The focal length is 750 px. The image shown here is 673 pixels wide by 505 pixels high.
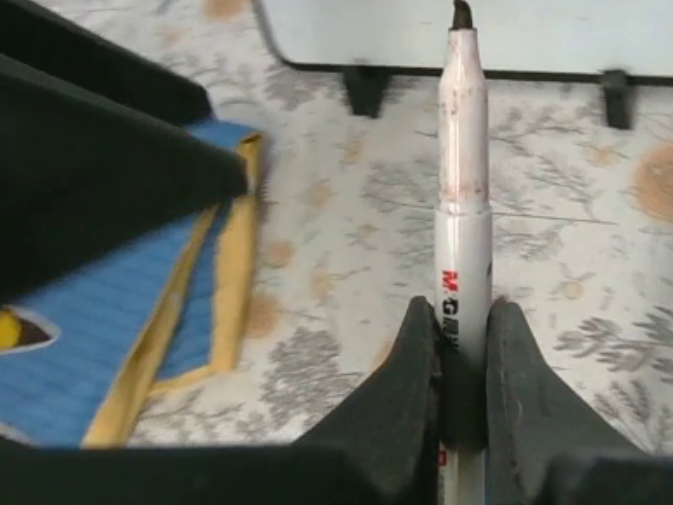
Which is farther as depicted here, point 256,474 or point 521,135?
point 521,135

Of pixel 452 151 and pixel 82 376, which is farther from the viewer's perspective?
pixel 82 376

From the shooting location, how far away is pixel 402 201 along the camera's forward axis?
1.446 ft

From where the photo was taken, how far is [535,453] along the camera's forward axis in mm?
72

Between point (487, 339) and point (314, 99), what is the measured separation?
40.0 cm

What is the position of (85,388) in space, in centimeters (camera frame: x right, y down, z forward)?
(-14.4, 7.9, 47.8)

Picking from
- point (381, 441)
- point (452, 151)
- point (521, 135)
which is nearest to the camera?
point (381, 441)

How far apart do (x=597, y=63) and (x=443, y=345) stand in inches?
11.68

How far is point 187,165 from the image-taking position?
20.3cm

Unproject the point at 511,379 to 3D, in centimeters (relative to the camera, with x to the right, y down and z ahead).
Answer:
(2.3, 1.7, 9.7)

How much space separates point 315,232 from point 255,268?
45 mm

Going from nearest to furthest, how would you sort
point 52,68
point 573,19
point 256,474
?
point 256,474, point 52,68, point 573,19

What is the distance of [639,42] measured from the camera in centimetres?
34.6

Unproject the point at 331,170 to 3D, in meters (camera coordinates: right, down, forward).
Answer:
(-0.001, -0.052, 0.474)

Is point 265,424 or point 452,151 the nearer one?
point 452,151

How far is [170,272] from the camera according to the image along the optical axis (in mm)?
471

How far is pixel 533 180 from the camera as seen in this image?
0.402 meters

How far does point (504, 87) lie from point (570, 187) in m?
0.079

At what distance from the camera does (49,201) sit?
19.2cm

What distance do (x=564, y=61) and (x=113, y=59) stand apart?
0.233 metres

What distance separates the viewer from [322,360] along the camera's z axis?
1.427 feet

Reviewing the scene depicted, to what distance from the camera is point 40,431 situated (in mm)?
494

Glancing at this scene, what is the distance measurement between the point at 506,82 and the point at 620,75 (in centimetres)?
8.4
